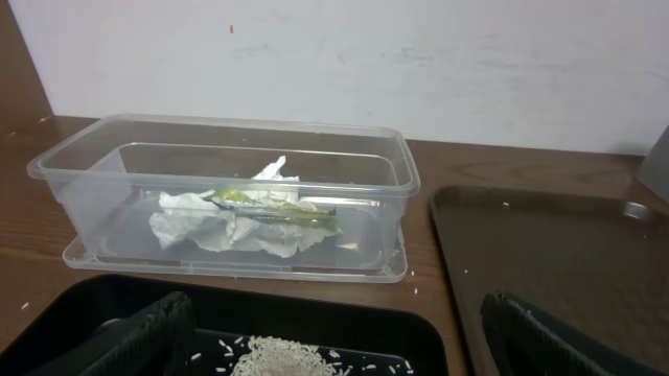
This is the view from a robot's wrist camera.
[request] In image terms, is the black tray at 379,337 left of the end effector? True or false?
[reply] false
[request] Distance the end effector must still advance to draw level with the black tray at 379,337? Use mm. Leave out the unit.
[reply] 105
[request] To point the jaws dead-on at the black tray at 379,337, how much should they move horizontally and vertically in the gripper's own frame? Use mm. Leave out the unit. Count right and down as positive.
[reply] 32, 137
